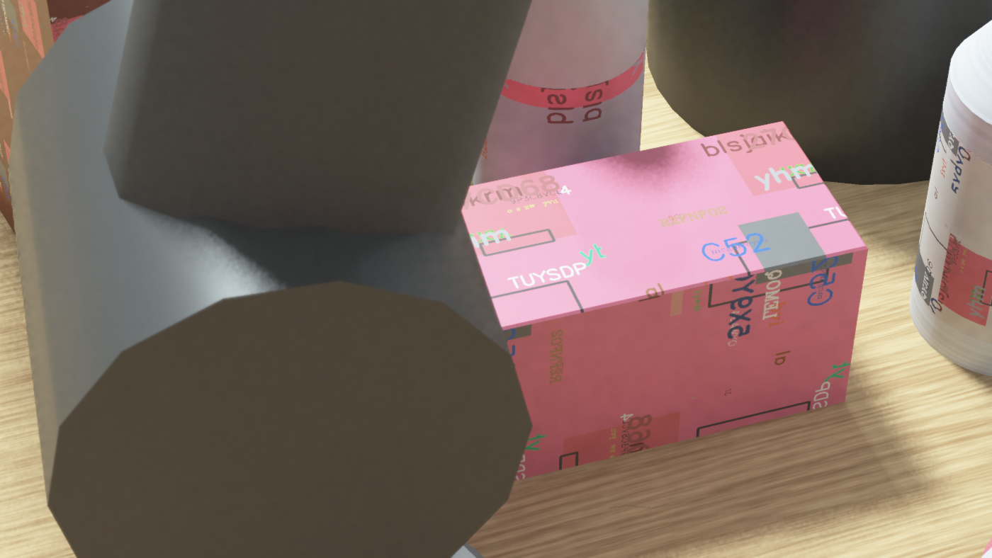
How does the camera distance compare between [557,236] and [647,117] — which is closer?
[557,236]

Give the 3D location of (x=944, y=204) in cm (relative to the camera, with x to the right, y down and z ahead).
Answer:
(14.9, -2.5, 73.9)

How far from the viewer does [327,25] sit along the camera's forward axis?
1.431ft

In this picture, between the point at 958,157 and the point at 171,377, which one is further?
the point at 958,157

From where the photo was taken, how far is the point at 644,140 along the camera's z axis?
0.861 m

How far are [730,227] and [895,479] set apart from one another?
0.101m

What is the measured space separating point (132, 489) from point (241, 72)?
98mm

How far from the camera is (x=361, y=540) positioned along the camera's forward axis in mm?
511

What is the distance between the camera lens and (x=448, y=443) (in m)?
0.496

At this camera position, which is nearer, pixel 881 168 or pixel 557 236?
pixel 557 236

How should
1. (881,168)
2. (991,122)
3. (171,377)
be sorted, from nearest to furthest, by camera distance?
1. (171,377)
2. (991,122)
3. (881,168)

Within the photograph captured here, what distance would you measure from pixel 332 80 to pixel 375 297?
0.047 metres

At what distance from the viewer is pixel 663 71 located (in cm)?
87.3

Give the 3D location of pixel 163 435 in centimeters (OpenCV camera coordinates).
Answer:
(-7.1, 3.3, 47.4)

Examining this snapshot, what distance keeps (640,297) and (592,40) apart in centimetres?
9.5

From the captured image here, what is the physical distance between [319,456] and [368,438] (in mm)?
12

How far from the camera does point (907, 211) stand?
83.0 centimetres

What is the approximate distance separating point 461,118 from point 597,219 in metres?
0.255

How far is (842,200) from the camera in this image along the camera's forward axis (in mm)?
835

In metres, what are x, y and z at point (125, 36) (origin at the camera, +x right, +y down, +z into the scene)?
(-0.087, -0.057, 0.524)

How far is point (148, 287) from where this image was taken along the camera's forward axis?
464 millimetres

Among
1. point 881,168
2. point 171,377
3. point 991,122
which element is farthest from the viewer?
point 881,168

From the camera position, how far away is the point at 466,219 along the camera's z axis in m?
0.718
